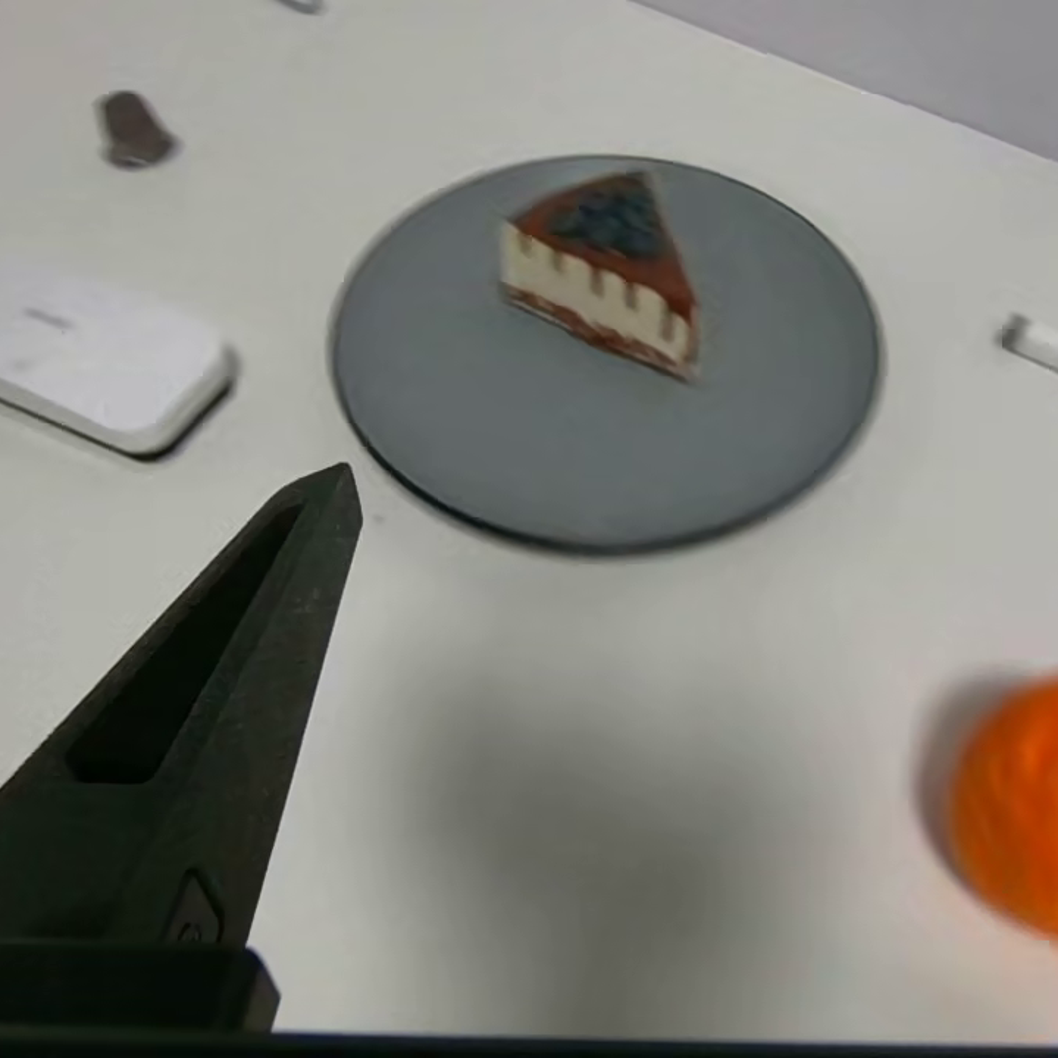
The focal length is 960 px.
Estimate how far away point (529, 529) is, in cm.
36.0
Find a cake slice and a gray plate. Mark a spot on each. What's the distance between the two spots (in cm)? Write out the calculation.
Cake slice: pixel (589, 252), depth ≈ 38.3 cm
Gray plate: pixel (597, 457), depth ≈ 38.3 cm
Offset across the image ≈ 8.2 cm
Depth offset = 38.3 - 38.3 = 0.0 cm
Total distance = sqrt(offset across the image^2 + depth offset^2) = sqrt(8.2^2 + 0.0^2) = 8.2 cm
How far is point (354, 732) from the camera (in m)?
0.32
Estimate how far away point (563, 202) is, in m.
0.40
